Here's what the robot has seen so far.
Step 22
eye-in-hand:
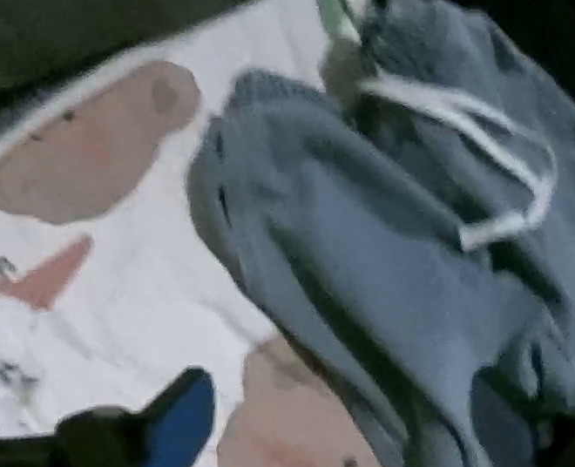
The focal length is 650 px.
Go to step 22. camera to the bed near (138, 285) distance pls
44.7 cm
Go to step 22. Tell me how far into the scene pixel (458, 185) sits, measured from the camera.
46.0 cm
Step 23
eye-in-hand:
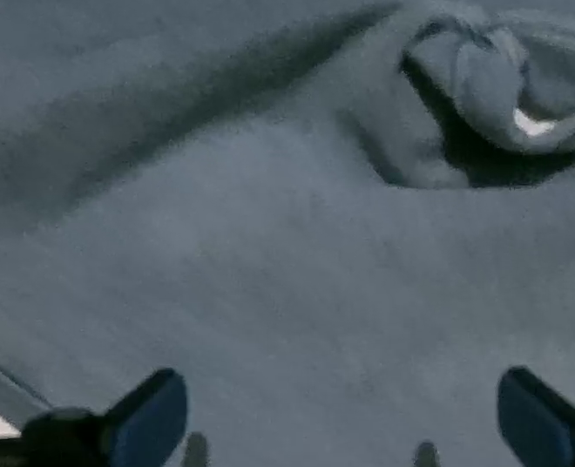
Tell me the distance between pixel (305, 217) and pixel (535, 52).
12.0 cm
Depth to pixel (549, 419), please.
11.3 cm
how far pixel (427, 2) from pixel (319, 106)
6.5 cm
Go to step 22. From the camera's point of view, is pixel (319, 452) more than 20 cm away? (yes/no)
Yes
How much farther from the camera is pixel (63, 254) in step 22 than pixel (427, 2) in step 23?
18.6 cm
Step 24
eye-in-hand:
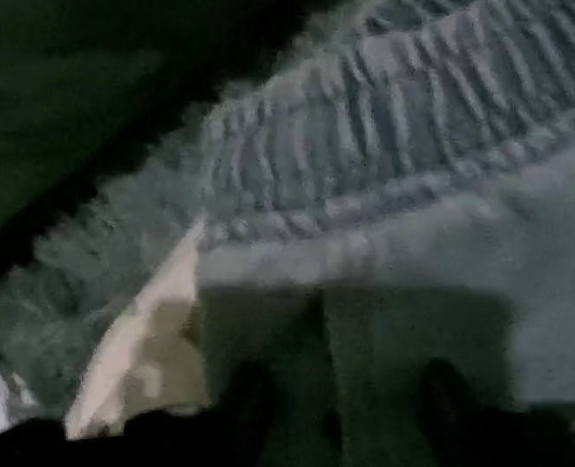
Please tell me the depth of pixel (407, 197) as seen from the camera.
13.7 cm
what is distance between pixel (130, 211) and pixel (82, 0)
8.1 cm
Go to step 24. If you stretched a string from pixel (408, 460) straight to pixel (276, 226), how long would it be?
6.0 cm
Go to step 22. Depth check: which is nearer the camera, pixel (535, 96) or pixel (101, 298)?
Pixel (101, 298)
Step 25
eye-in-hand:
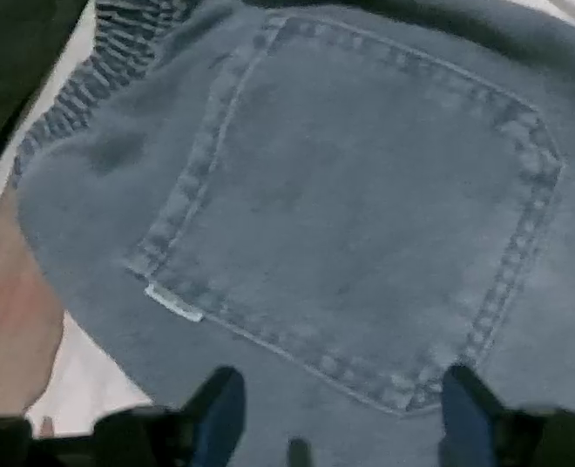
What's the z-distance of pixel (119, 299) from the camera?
28.4 cm
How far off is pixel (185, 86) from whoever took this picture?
30.2 cm
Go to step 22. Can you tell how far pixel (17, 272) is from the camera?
42.5 cm
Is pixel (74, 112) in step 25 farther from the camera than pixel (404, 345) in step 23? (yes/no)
Yes
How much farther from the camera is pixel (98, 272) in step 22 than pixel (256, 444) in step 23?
21.2 cm
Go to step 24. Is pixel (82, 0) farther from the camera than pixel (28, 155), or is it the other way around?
Pixel (28, 155)
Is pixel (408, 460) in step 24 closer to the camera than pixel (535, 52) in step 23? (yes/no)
Yes
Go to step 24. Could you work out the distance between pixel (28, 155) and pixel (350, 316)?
10.0 cm
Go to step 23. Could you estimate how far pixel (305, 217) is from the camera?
25.3 cm
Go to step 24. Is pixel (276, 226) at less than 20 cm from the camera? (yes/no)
Yes
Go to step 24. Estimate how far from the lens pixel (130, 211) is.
20.0 cm
